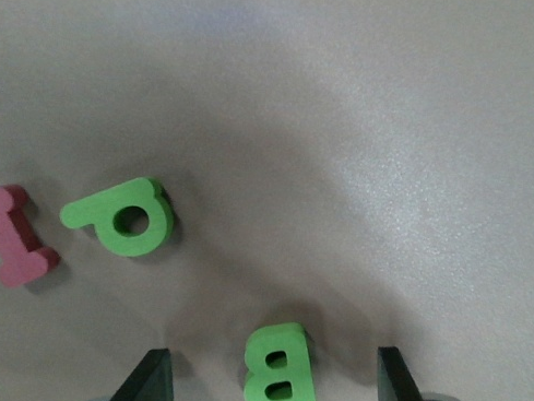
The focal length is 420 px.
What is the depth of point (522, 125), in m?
0.14
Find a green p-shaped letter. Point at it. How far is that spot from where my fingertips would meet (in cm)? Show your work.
Where the fingertips would meet: pixel (274, 362), depth ≈ 16.4 cm
Green p-shaped letter: pixel (120, 216), depth ≈ 14.2 cm
Forward = object depth − fingertip depth = 14.2 − 16.4 = -2.2 cm
Right of the fingertips ≈ -5.0 cm
Down from the fingertips ≈ -5.7 cm
Straight-line distance = √(forward² + right² + down²) = √((-2.2)² + (-5.0)² + (-5.7)²) = 7.9 cm
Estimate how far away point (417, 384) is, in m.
0.16
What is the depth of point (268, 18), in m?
0.14
